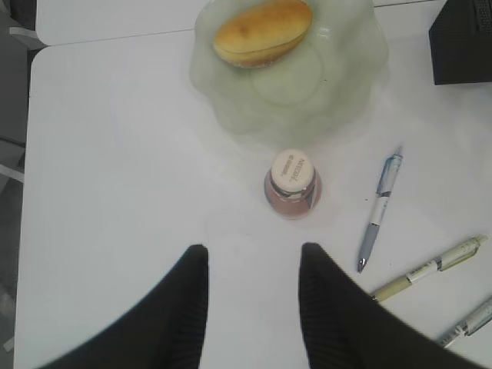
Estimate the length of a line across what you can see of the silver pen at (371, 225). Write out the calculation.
Physical span ≈ 14.7 cm
Edges: (357, 270), (398, 147)
Span in pixels = sqrt((398 - 357)^2 + (270 - 147)^2) = 130 px
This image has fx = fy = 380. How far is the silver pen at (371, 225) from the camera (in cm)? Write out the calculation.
Depth = focal length * physical span / span in pixels = 380 * 14.7 / 130 = 43.0 cm
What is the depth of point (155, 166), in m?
0.47
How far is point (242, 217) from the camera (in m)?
0.45
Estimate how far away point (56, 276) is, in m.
0.46
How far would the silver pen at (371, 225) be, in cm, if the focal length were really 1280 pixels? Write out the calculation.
Depth = focal length * physical span / span in pixels = 1280 * 14.7 / 130 = 144.7 cm
